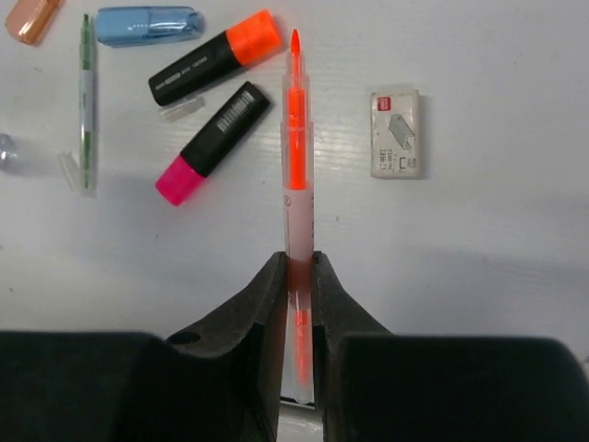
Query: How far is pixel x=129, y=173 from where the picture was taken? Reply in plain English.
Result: Approximately 33.2 cm.
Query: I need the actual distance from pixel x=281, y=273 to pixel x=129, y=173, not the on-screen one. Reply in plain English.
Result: It comes to 25.3 cm.
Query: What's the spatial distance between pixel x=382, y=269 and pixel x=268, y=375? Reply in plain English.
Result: Straight line: 21.6 cm.
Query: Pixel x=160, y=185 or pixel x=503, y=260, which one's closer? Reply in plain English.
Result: The closer one is pixel x=503, y=260.
